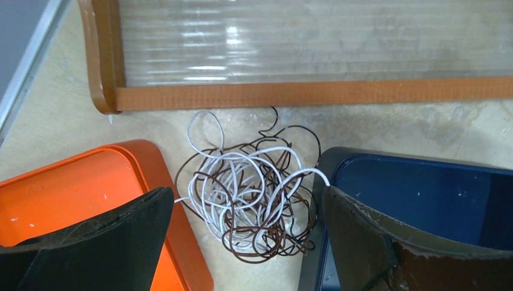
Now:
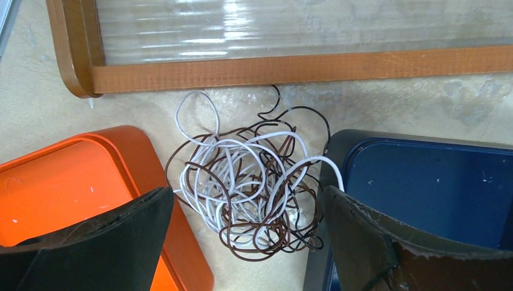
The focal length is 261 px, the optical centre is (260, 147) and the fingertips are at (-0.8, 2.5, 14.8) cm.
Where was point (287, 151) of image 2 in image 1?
[283, 164]
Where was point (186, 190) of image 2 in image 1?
[193, 198]
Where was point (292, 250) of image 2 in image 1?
[287, 254]
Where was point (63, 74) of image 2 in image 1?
[93, 93]
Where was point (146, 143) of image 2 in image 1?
[157, 156]
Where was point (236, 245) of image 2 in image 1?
[237, 248]
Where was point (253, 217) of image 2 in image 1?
[253, 222]
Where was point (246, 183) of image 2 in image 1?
[247, 191]
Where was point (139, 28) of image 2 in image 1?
[157, 56]
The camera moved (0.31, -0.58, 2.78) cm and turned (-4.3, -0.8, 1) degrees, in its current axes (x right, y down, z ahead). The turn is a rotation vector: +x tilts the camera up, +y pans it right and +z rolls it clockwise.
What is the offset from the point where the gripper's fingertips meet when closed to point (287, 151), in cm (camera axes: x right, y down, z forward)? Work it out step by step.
Match in image 1: (283, 164)
Lens distortion: small
With the camera's turn undone = (283, 164) rotated by (4.3, 0.8, -1) degrees = (287, 144)
Parallax in y = 144 - 151 = -7 px, too small to triangulate
Depth: about 21.5 cm
Right of the camera = (x - centre x) * depth / focal length = (287 - 260) * 21.5 / 261 = 2.2 cm
Down from the camera = (y - centre y) * depth / focal length = (151 - 147) * 21.5 / 261 = 0.3 cm
Offset = (right, down, depth) - fingertips = (2.2, 0.3, 21.5) - (-0.8, 2.5, 14.8) = (3.0, -2.2, 6.7) cm
Between the fingers? no
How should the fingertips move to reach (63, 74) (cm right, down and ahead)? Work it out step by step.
Match in image 1: (93, 93)
Lens distortion: small
With the camera's turn undone = (93, 93) rotated by (4.3, 0.8, -1) degrees = (94, 76)
Parallax in x = 94 - 63 = 31 px
Pixels from centre = 94 - 260 = -166 px
Depth = (focal length * move right - pixels from centre * move ahead) / parallax = (261 * 0.31 - (-166) * 2.78) / 31 = (80.91 - (-461.48)) / 31 = 542.39 / 31 = 17.5 cm
Right of the camera: about -13.4 cm
Down from the camera: about -5.0 cm
Offset = (right, down, depth) - fingertips = (-13.4, -5.0, 17.5) - (-0.8, 2.5, 14.8) = (-12.6, -7.5, 2.7) cm
Between the fingers? no
